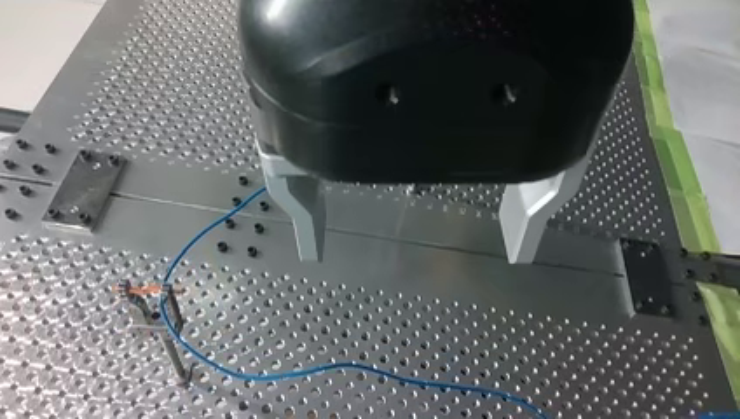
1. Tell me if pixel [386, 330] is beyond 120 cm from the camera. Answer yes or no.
No
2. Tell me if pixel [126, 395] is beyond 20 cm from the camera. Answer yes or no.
Yes
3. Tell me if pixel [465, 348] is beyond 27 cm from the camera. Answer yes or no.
Yes
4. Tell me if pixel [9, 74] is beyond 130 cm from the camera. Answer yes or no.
No
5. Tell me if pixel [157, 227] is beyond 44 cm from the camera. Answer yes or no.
Yes
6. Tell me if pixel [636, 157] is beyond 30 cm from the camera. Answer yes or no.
Yes
